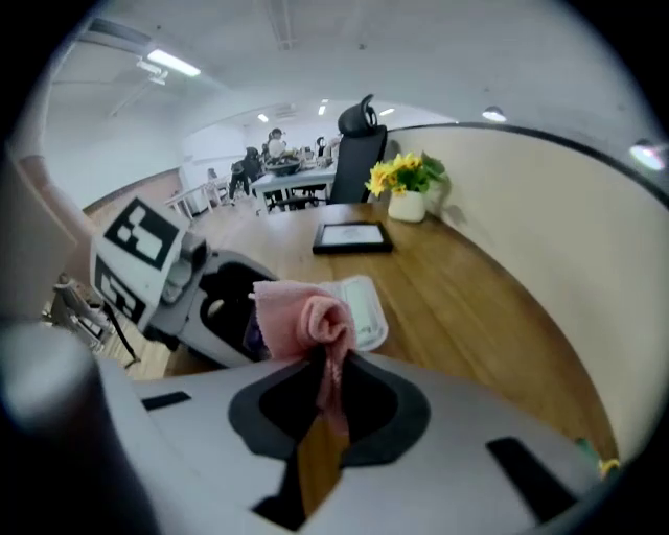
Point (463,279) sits 22.6 centimeters from the camera.
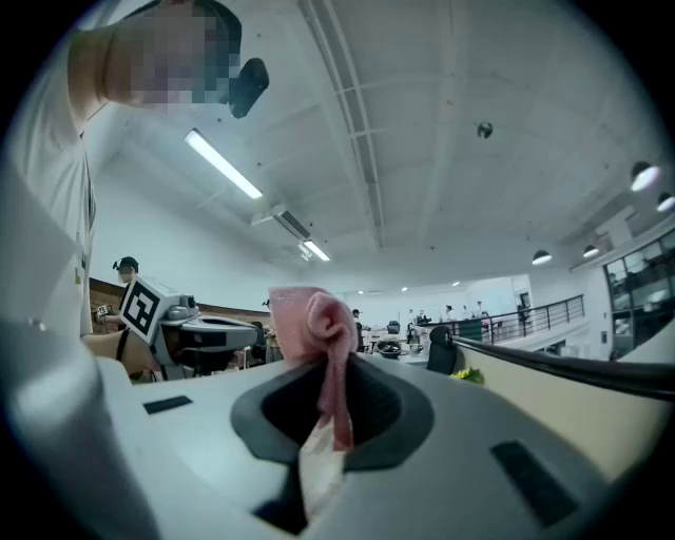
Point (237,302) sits 319.3 centimeters from the camera.
